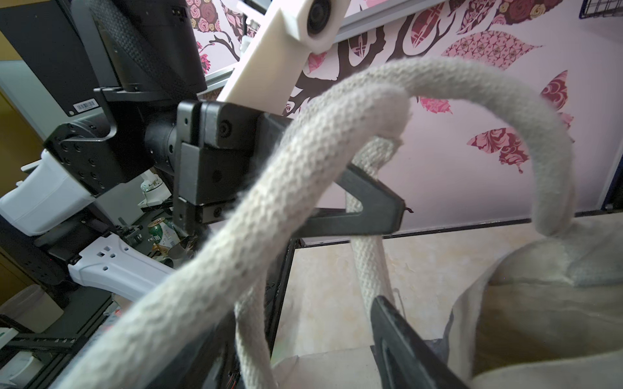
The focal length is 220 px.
Measured from the camera, the closer of the surface at (121, 30) and the surface at (111, 171) is the surface at (121, 30).
The z-distance from the camera to the surface at (217, 23) is 0.438 metres.
The surface at (76, 190) is at a depth of 0.210 metres.
From the lens, the surface at (280, 43) is about 0.122 metres away.
